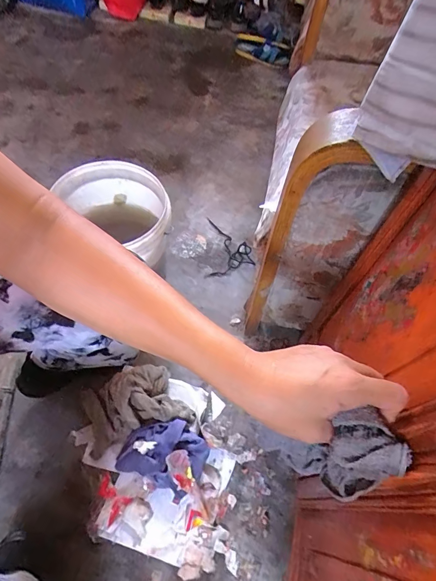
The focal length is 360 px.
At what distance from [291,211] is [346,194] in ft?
0.26

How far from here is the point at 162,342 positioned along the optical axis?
0.32 metres

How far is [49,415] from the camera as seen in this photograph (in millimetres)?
754

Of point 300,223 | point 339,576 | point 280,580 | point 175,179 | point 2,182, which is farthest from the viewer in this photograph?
point 175,179

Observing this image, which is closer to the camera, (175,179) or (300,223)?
(300,223)

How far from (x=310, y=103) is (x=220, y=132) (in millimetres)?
502

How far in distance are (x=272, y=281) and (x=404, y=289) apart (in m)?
0.32

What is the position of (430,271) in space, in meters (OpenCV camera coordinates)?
(0.195, -0.017, 0.334)

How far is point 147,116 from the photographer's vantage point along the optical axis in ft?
4.53

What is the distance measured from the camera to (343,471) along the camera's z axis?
0.935ft

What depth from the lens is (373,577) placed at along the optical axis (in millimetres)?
309

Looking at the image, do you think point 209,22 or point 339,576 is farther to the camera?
point 209,22

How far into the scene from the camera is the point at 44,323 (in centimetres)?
38.4

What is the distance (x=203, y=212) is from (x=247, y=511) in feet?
2.52

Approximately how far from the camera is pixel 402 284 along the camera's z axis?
0.38 m

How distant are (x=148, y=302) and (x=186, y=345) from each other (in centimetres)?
5.1

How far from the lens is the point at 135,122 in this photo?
1.33 metres

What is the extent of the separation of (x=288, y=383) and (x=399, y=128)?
0.884 ft

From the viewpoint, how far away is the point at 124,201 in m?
0.90

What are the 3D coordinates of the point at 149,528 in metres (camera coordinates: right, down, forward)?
(-0.127, 0.440, 0.674)

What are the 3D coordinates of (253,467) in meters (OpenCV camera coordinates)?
(0.072, 0.363, 0.748)

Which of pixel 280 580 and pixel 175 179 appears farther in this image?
pixel 175 179

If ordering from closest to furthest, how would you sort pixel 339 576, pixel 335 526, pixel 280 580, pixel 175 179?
pixel 339 576
pixel 335 526
pixel 280 580
pixel 175 179
